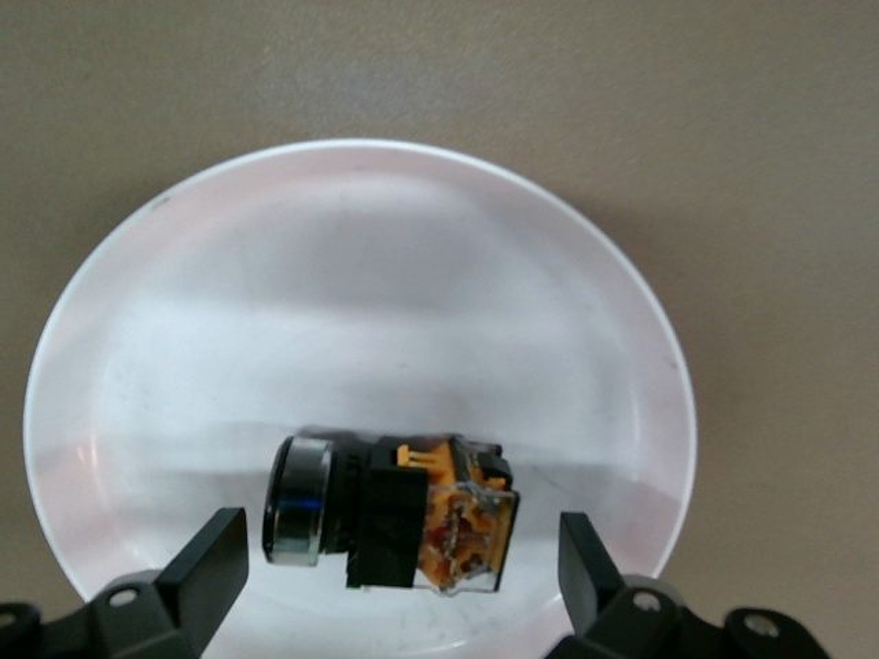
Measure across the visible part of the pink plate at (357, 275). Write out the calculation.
Real size ≈ 17.6 cm
Edges: (26, 399), (692, 399)
Apparent size = 692 − 26 = 666 px
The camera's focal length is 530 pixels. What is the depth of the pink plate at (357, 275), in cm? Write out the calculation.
Depth = focal length × real size / apparent size = 530 × 17.6 / 666 = 14.0 cm
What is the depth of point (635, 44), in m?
0.14
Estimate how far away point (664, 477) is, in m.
0.16
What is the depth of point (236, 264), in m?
0.14
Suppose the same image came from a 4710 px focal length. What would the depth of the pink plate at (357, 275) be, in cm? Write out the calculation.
Depth = focal length × real size / apparent size = 4710 × 17.6 / 666 = 124.5 cm
